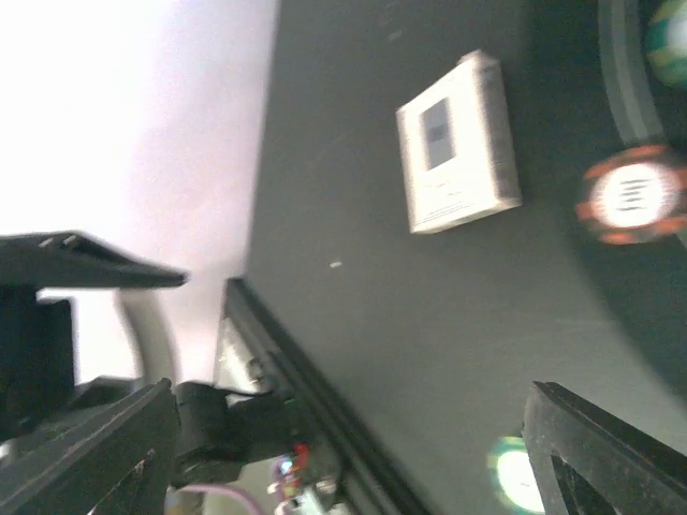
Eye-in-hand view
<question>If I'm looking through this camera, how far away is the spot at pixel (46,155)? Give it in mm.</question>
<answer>About 524 mm.</answer>
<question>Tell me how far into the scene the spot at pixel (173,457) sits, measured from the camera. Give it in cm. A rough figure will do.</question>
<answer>About 9 cm.</answer>
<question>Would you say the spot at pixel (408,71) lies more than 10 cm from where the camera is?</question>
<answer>Yes.</answer>
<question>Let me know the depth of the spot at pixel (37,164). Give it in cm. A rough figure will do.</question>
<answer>About 52 cm.</answer>
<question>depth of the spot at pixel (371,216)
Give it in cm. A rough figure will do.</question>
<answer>About 35 cm.</answer>
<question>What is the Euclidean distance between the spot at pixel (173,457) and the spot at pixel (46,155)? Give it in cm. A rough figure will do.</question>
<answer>About 57 cm.</answer>
